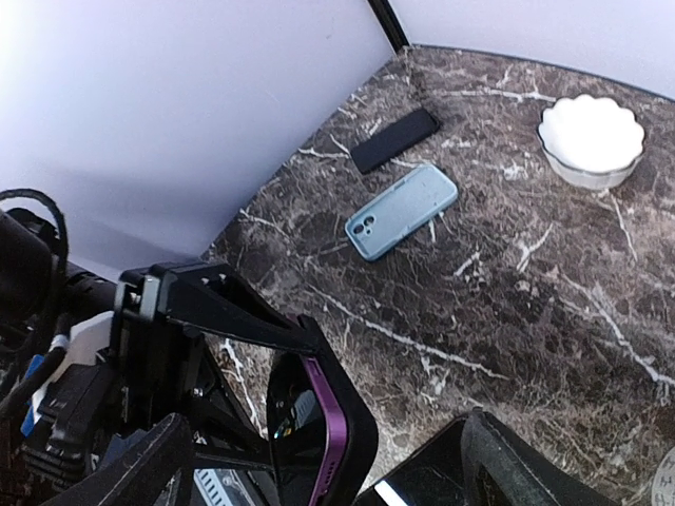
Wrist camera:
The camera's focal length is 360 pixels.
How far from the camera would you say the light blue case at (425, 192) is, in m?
It's about 0.463 m away.
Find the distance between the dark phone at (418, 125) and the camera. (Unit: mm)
530 mm from the camera.
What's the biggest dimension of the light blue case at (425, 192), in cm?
15.4 cm or so.
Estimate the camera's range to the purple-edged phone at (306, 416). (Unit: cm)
15.1 cm.
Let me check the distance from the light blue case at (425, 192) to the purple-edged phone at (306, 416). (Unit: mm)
Just about 375 mm.
